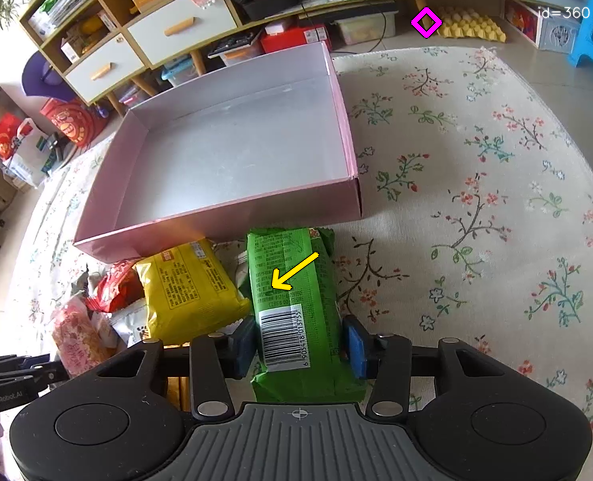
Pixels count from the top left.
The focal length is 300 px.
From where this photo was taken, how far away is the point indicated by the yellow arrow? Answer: 5.2 inches.
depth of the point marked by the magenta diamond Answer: 29.9 inches.
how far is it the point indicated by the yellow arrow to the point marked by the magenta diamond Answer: 43.8 inches.
